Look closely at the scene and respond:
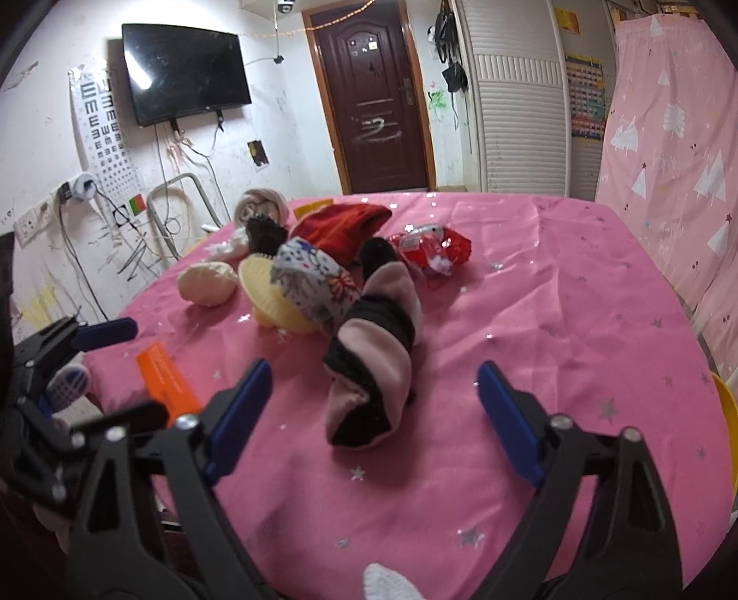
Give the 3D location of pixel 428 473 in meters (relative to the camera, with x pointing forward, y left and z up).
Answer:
(0.098, -0.022, -0.075)

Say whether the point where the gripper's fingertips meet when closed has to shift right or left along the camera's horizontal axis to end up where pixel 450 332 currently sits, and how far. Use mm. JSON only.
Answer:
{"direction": "right", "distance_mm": 43}

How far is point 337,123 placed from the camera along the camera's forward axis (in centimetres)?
229.2

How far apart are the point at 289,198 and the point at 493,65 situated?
1.865m

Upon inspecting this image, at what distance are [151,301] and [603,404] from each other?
1.392 feet

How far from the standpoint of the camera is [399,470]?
102mm

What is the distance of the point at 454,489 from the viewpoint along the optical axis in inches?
3.52

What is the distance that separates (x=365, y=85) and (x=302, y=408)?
106.82 inches

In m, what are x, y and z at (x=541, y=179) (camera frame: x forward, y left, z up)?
(1.747, -1.247, 0.836)

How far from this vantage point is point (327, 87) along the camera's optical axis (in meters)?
2.056

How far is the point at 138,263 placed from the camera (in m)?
0.813

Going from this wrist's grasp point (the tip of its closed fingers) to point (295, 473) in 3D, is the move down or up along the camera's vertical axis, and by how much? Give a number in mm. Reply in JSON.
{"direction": "down", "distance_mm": 46}

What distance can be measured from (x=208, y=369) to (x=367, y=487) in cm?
13.4

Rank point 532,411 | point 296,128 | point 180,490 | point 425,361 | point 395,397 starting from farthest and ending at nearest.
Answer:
point 296,128
point 425,361
point 395,397
point 532,411
point 180,490

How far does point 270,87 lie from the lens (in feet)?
5.698

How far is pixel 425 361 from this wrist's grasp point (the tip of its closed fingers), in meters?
0.031

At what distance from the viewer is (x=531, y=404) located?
0.082 m

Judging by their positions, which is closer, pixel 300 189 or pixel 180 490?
pixel 180 490

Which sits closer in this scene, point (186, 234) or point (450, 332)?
point (450, 332)

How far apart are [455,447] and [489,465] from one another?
0.017 m

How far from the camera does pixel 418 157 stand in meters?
2.416

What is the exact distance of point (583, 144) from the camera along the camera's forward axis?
1.518 metres

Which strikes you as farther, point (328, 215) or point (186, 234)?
point (186, 234)

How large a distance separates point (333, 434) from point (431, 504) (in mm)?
51

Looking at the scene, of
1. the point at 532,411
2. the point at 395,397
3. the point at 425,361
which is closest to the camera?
the point at 532,411

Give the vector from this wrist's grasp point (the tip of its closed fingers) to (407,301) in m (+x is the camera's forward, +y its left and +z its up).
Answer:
(0.014, -0.015, 0.031)

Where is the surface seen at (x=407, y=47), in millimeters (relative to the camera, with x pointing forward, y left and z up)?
(1760, -285, 2086)
